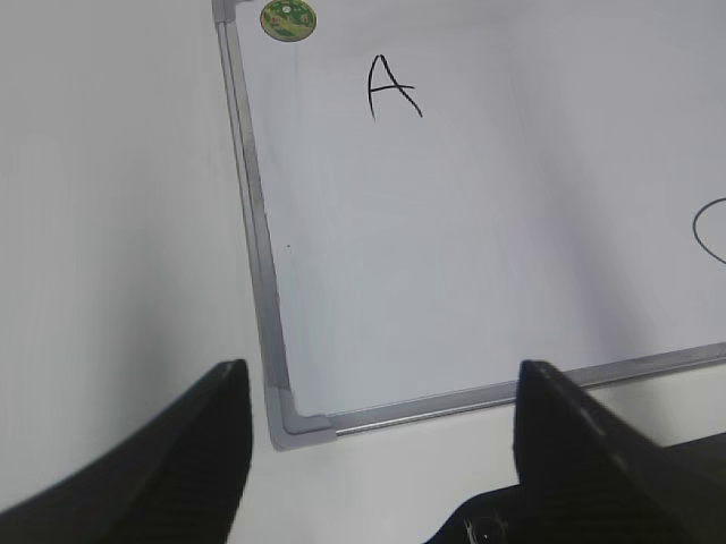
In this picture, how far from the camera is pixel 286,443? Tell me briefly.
Pixel 286,443 sits 413 mm from the camera.
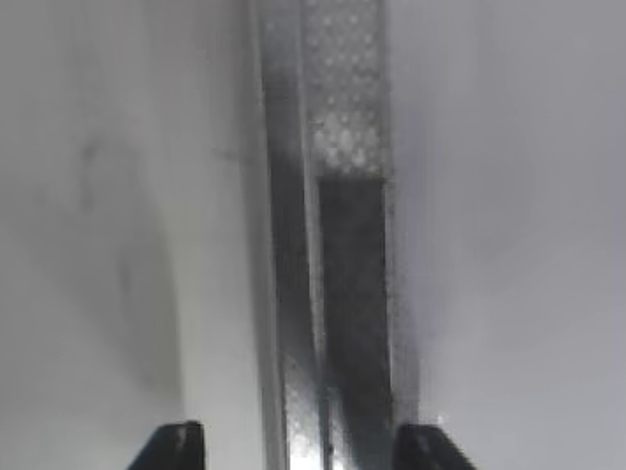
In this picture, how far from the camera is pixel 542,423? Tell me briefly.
Pixel 542,423 sits 132 mm from the camera.
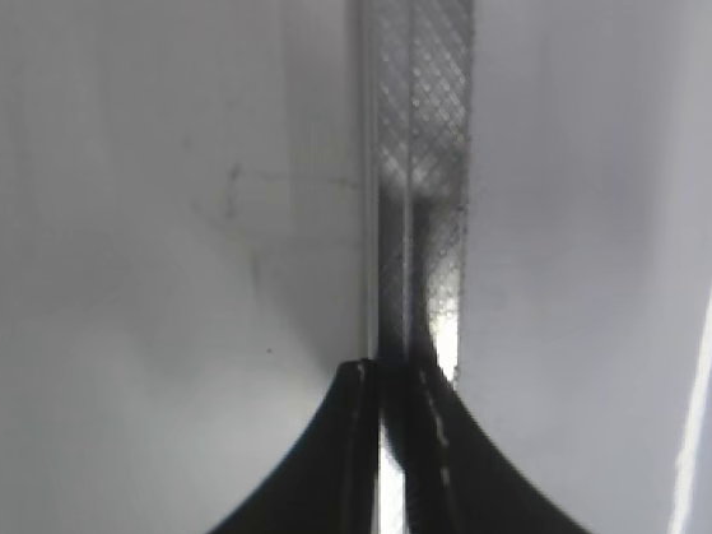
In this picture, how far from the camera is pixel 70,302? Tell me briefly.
Pixel 70,302 sits 113 mm from the camera.
